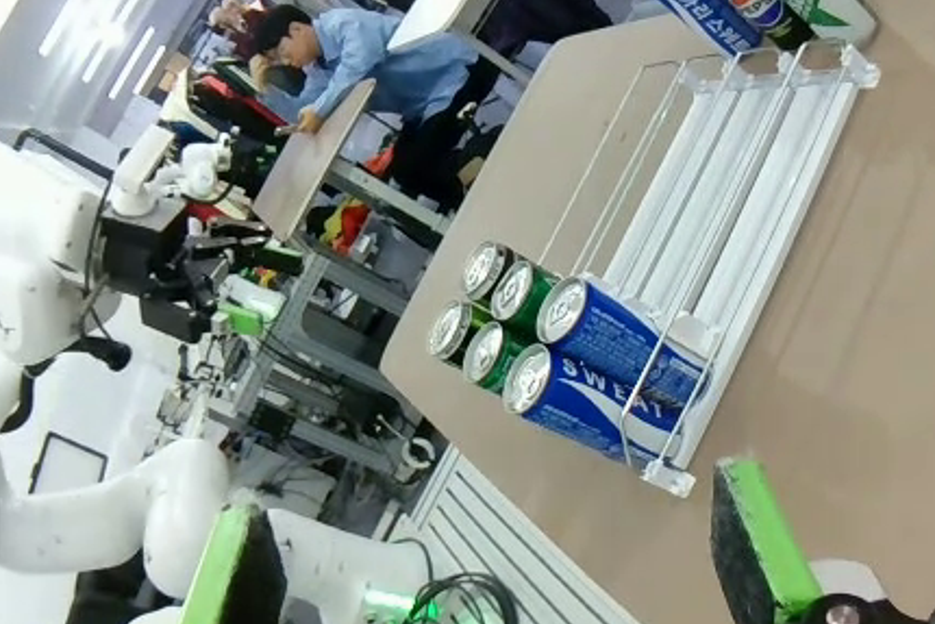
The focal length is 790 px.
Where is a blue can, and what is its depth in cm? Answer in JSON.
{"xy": [586, 325], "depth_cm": 53.2}
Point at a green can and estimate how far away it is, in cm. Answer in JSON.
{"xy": [529, 285], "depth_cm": 61.2}
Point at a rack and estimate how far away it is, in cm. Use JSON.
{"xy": [696, 222], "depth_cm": 70.8}
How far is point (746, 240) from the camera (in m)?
0.640
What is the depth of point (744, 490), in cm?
12.6
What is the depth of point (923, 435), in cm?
43.4
